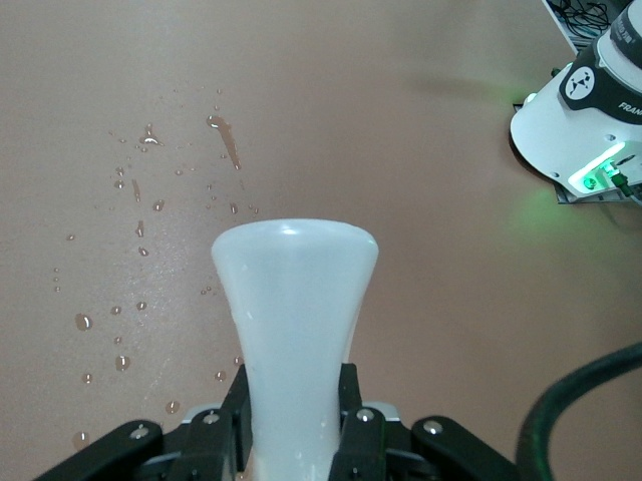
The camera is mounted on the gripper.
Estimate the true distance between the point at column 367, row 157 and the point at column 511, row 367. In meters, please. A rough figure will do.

0.30 meters.

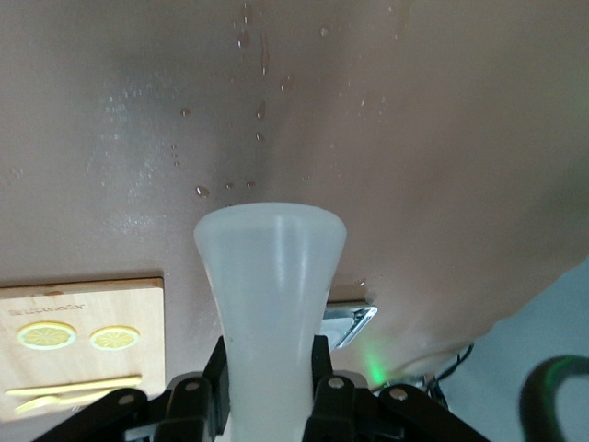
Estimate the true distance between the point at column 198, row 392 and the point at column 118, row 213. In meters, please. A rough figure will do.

0.28 meters.

